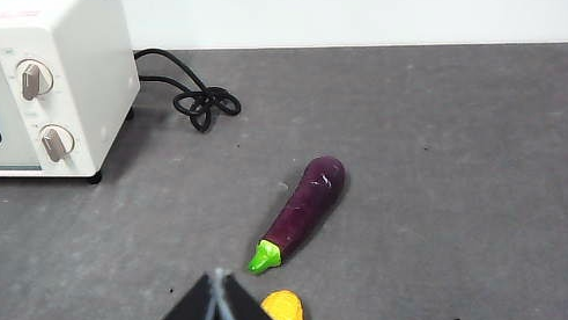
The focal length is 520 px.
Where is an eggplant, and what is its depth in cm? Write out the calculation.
Position in the image: (318, 189)
Edges: (283, 208), (313, 227)
Size in pixels = √((313 - 283)² + (227 - 208)²) = 36 px
True size ≈ 3.5 cm
Depth = focal length × true size / size in pixels = 520 × 3.5 / 36 = 50.6 cm
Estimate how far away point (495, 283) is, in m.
0.458
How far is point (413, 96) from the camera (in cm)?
70.8
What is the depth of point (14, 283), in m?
0.510
